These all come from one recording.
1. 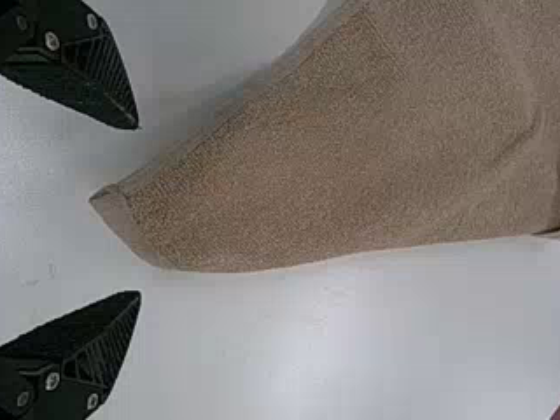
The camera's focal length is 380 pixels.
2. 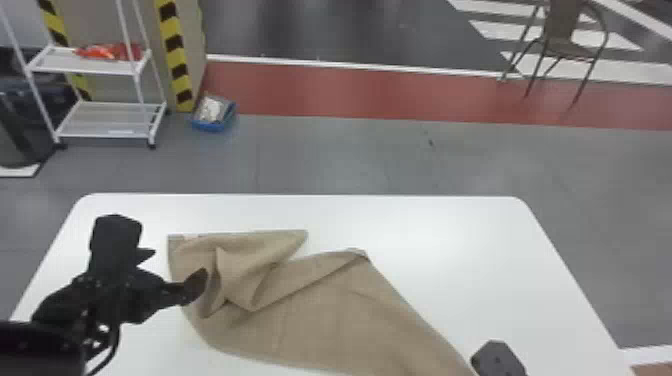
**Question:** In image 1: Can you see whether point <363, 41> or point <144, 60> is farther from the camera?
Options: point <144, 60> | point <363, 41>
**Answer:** point <363, 41>

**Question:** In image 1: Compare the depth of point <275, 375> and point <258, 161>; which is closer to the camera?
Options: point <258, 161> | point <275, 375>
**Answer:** point <258, 161>

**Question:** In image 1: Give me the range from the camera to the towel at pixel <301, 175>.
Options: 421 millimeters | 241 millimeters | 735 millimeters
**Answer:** 241 millimeters

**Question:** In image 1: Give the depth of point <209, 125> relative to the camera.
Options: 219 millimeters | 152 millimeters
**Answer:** 219 millimeters

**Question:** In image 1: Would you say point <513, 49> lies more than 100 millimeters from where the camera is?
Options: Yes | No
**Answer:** Yes

